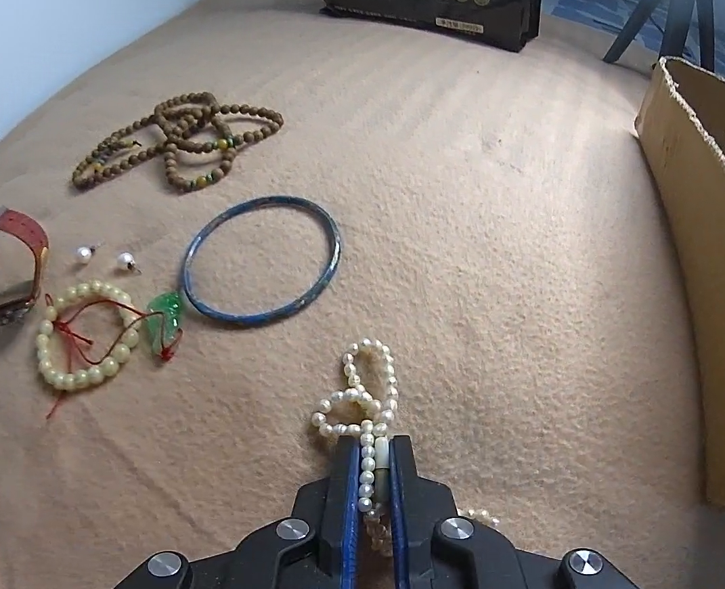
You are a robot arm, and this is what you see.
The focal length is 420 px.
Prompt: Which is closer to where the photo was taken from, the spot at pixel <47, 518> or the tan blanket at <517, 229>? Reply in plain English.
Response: The spot at pixel <47, 518> is nearer.

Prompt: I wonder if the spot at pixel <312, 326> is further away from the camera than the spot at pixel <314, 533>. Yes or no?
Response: yes

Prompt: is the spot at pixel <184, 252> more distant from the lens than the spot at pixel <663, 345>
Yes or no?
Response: yes

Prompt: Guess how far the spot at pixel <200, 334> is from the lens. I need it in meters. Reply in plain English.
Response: Depth: 0.153 meters.

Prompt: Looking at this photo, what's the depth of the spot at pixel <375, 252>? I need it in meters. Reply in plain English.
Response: 0.169 meters or so.

